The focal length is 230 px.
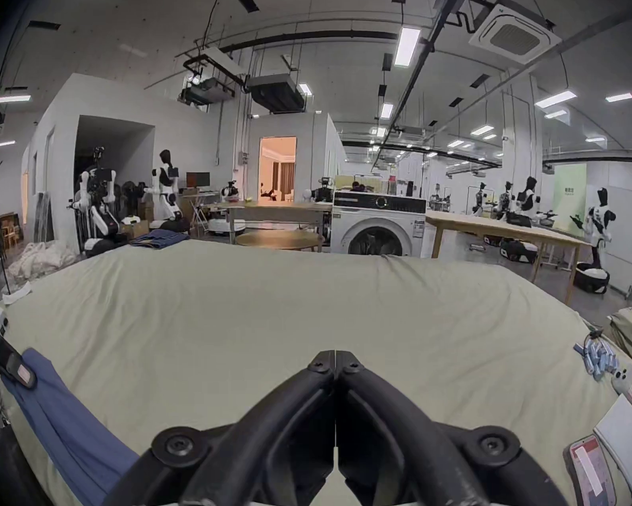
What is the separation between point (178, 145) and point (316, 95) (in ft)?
19.970

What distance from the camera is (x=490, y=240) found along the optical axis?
13.304ft

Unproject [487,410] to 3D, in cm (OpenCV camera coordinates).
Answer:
(24.3, 23.0, 20.8)

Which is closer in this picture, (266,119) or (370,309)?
(370,309)

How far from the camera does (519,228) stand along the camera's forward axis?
3.936 ft

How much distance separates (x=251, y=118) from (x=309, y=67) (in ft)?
8.995

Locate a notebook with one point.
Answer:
[630,440]

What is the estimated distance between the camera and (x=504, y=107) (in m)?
4.019

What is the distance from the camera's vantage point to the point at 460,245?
402.9 centimetres

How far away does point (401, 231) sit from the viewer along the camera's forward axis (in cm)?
131.5

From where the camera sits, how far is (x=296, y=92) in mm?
4882

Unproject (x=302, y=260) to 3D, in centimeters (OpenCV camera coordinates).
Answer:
(-5.4, 3.0, 87.8)

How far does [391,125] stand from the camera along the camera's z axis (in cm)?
693.7

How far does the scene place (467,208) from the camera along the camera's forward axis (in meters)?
6.089

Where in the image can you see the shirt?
[64, 420]

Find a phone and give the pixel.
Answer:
[590, 477]

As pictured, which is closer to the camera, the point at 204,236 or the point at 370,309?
the point at 370,309

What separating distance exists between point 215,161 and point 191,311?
20.808ft

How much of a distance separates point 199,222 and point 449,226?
4.388 meters

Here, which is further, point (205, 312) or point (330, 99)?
point (330, 99)
